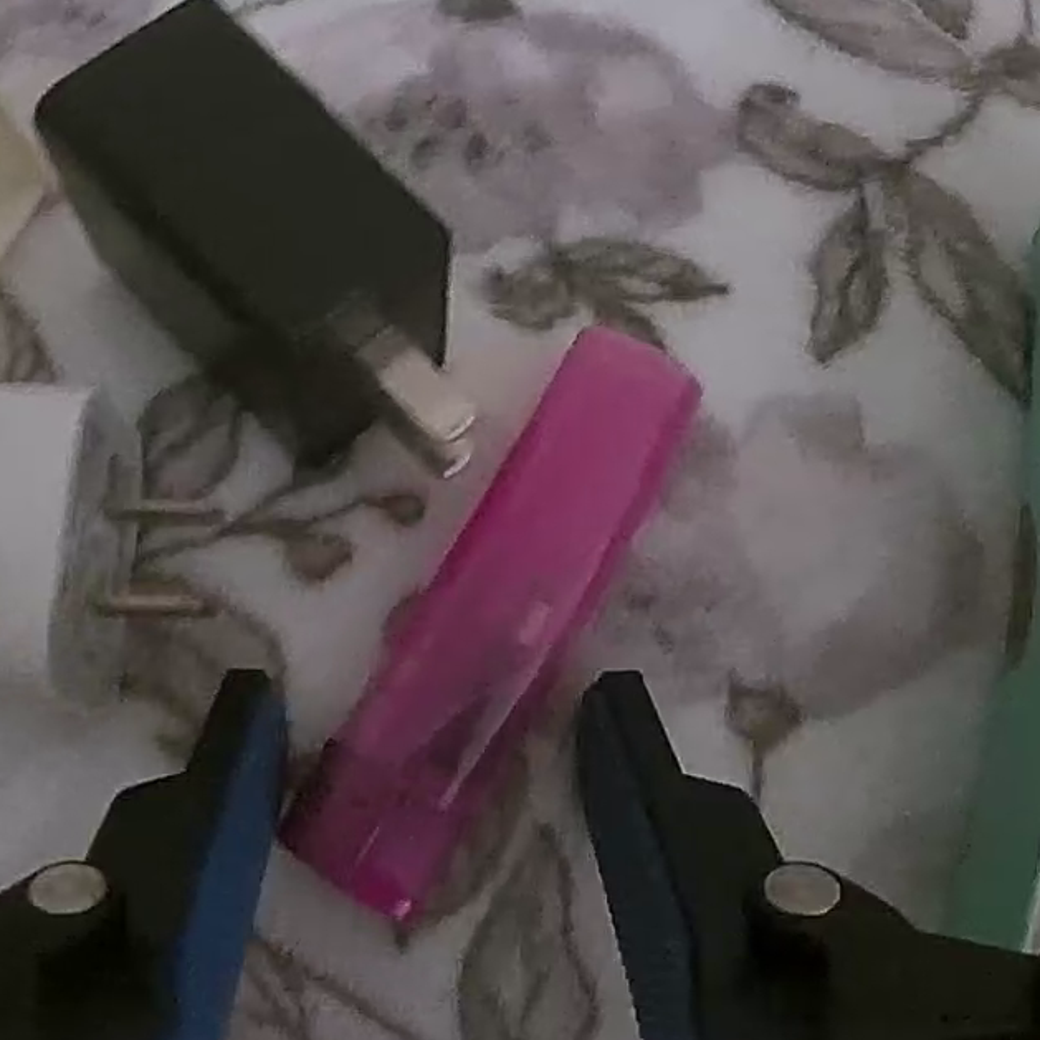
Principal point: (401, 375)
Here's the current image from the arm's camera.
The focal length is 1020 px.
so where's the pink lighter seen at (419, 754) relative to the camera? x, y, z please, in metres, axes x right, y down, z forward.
-0.001, 0.038, 0.116

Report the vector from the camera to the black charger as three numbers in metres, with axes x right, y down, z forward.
-0.024, -0.028, 0.114

